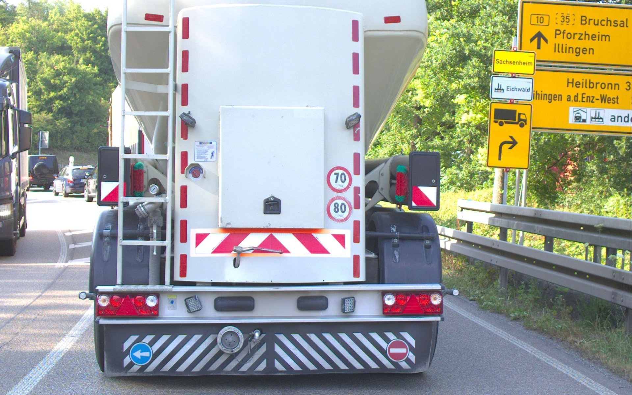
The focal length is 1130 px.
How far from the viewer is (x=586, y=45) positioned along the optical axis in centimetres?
1759

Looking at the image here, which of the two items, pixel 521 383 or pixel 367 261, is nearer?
pixel 367 261

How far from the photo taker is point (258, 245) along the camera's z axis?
775 centimetres

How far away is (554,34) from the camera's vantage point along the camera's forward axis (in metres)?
17.6

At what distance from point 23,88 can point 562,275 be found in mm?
12875

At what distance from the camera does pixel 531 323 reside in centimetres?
1157

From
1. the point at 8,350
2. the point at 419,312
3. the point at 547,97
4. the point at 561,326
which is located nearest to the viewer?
the point at 419,312

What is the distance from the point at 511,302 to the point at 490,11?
1349 centimetres

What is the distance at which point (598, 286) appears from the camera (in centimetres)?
1041

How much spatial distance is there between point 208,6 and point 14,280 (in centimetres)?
890

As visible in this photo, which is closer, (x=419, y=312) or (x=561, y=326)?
(x=419, y=312)

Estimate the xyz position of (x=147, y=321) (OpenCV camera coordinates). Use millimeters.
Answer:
(-1122, 856, 7625)

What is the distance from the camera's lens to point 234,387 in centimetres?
800

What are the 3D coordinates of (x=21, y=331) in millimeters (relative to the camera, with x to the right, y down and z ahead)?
(-2803, 1317, 10809)

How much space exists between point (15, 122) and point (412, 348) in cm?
1516

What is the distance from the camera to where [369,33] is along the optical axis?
27.0ft

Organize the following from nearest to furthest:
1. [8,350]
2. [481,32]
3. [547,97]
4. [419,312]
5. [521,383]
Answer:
[419,312]
[521,383]
[8,350]
[547,97]
[481,32]

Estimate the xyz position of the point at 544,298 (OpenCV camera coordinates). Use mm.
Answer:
(2541, 1146, 12446)

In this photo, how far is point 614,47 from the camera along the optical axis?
57.8 feet

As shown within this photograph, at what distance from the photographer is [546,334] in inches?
432

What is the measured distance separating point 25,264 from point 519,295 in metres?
8.73

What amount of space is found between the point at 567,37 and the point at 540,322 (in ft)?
24.2

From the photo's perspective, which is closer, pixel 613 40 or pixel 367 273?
pixel 367 273
